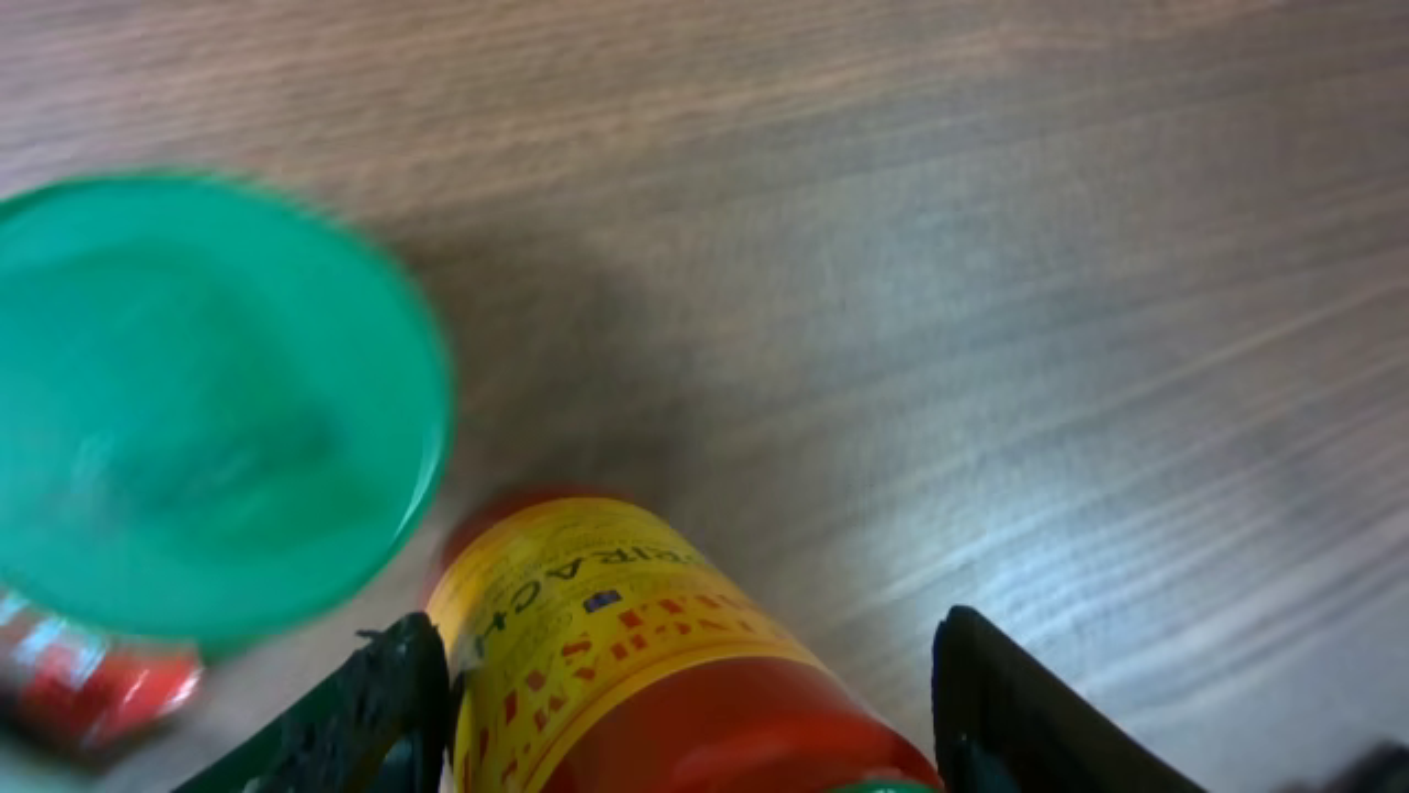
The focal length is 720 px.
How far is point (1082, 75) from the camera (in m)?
0.242
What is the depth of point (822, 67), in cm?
21.1
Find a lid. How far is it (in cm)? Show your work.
Position in the image: (227, 382)
Endpoints: (224, 181), (224, 639)
Size in pixels = 639 − 181 = 458 px
Physical size ≈ 6.3 cm
Distance from the camera = focal length × physical size ÷ size in pixels = 720 × 6.3 ÷ 458 = 9.9 cm
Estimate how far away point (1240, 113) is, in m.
0.268
